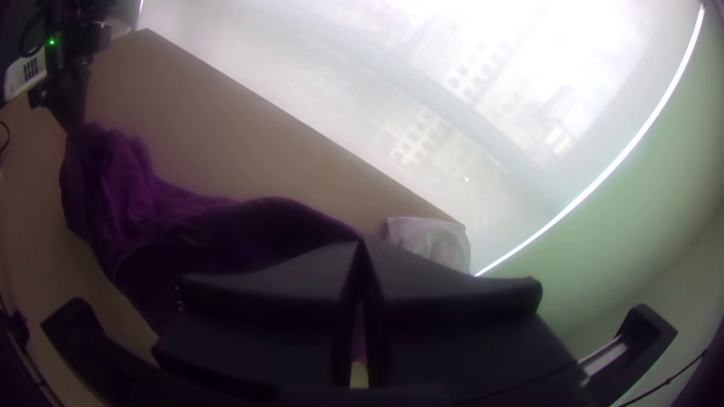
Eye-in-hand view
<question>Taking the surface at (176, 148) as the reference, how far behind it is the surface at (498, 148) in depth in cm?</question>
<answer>approximately 28.0 cm</answer>
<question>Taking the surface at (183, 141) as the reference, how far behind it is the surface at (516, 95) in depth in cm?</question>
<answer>approximately 17.1 cm</answer>
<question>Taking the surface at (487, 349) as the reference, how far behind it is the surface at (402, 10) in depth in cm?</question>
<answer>approximately 52.6 cm</answer>
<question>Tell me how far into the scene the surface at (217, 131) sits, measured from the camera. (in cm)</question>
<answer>approximately 45.2 cm</answer>
